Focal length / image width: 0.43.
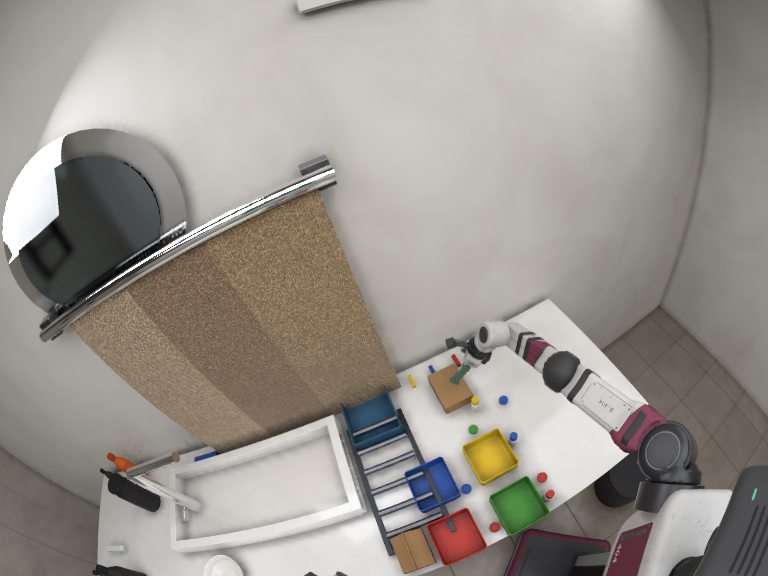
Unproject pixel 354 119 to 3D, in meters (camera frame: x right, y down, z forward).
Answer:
(-0.063, -0.359, 0.635)

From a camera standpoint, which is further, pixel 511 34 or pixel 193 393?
pixel 193 393

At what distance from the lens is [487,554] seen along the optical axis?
1.173 m

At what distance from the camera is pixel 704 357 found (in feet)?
4.706

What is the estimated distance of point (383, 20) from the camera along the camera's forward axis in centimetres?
51.9

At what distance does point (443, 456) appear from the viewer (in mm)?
870

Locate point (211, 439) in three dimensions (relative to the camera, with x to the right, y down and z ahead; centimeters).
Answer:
(-60.8, 53.4, 96.1)

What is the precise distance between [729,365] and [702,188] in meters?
1.187

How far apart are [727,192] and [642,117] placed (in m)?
0.916

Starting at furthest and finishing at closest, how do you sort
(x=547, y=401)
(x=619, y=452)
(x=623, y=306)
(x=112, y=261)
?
(x=623, y=306)
(x=547, y=401)
(x=619, y=452)
(x=112, y=261)

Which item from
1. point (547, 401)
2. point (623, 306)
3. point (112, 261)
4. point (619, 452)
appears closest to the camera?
point (112, 261)

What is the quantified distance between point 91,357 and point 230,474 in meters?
0.620

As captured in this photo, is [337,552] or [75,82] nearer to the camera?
[75,82]

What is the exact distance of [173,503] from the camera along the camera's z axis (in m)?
0.824

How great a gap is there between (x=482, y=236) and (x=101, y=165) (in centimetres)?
99.0

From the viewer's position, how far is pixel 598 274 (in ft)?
4.197

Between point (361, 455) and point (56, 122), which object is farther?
point (361, 455)

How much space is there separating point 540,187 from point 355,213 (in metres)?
0.576

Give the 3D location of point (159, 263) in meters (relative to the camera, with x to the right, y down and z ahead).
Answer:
(-0.466, -0.051, 0.570)

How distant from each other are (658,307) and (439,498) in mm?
2237

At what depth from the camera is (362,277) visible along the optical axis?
0.879 meters

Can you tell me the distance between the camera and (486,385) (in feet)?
3.304

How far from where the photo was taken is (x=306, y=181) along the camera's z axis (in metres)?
0.591
